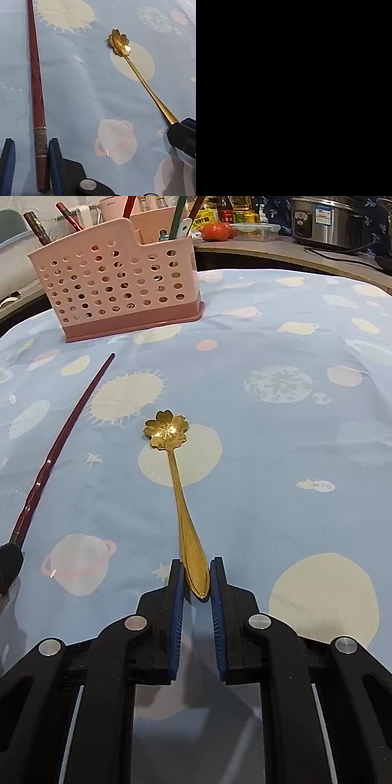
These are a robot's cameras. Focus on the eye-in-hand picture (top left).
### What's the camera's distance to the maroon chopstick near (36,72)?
150 millimeters

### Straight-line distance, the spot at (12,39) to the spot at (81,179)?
128 millimeters

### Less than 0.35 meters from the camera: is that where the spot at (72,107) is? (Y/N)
Y

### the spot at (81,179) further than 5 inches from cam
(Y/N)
N

